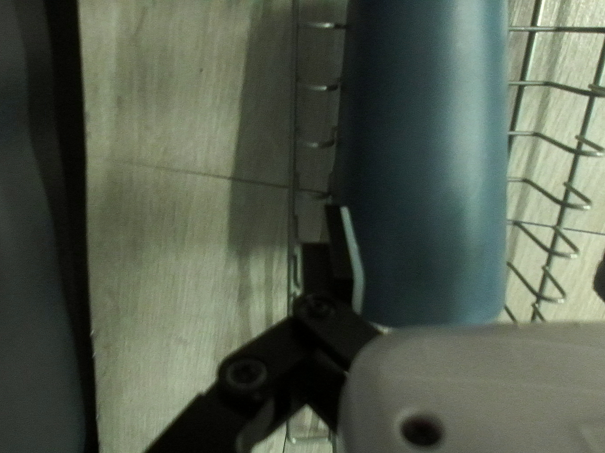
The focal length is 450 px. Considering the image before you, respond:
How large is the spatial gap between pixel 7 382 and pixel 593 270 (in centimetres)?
38.9

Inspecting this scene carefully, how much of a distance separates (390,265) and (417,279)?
13 millimetres

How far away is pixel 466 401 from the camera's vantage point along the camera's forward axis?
0.069m

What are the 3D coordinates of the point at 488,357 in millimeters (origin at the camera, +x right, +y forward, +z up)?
(31, 76, -22)

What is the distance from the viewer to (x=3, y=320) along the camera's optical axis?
286mm

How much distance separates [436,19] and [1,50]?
26.2 cm

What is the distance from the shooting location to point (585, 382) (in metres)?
0.072

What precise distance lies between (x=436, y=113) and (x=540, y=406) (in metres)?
0.143

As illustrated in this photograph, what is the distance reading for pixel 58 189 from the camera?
0.316 metres

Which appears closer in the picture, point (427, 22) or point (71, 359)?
point (427, 22)

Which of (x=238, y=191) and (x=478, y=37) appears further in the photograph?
(x=238, y=191)

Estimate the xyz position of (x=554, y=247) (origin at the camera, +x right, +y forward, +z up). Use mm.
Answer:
(156, 284, -13)

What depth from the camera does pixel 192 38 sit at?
25.7 cm

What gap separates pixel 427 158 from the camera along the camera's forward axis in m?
0.193

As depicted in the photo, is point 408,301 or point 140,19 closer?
point 408,301

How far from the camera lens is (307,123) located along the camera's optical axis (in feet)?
0.887

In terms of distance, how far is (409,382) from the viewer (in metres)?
0.072

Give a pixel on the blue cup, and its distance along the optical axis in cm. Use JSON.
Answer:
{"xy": [428, 151], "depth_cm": 19.2}
